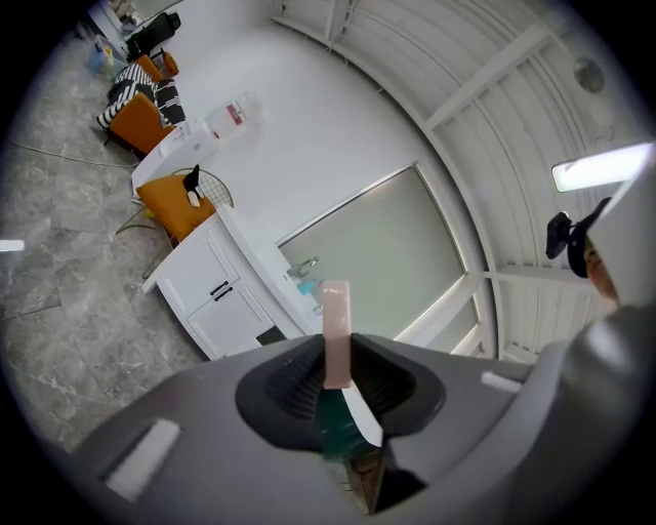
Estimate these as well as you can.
Prompt: Please report the distance between the lens and pixel (454, 168). (in inches) A rough figure will do. Don't use digits.
Response: Forty-seven inches

Prompt: Is the gap between the camera and pixel (295, 212) smaller than 22 inches? True or false?
Response: False

Prompt: Which object lies further away from the lens, pixel (343, 174) or pixel (236, 351)?
Response: Pixel (343, 174)

Prompt: Let me know the depth of pixel (351, 280). (in inches) A rough figure will do. Don't use digits.
Response: Fifty-six inches

Prompt: How far are pixel (351, 280) and pixel (236, 351) from each other, in inches? A rough figure will do. Don't use digits.
Response: Forty-two inches

